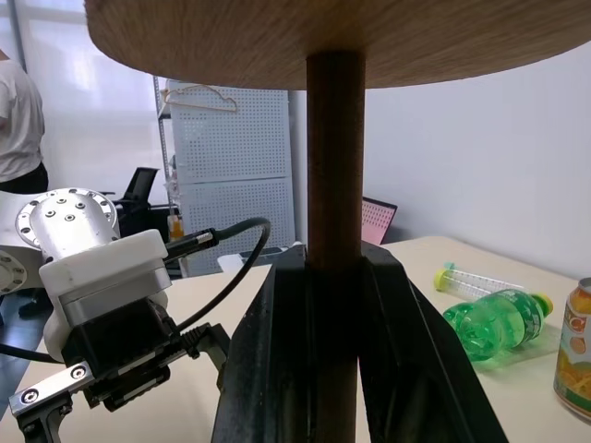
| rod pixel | x=334, y=185 |
